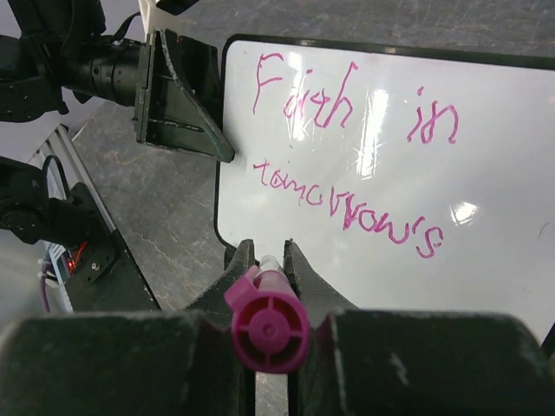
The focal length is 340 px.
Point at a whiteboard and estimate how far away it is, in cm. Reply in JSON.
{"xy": [405, 168], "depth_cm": 22.7}
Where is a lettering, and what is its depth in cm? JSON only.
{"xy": [357, 214], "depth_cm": 25.6}
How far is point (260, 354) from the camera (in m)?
0.061
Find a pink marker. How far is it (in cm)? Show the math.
Position in the image: (270, 328)
Edge pixels: (232, 322), (305, 309)
Size in pixels = sqrt((305 - 232)^2 + (322 - 309)^2) = 74 px
Actual size: about 1.4 cm
Distance = focal length * actual size / size in pixels = 340 * 1.4 / 74 = 6.4 cm
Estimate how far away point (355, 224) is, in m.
0.260
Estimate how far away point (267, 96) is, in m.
0.280
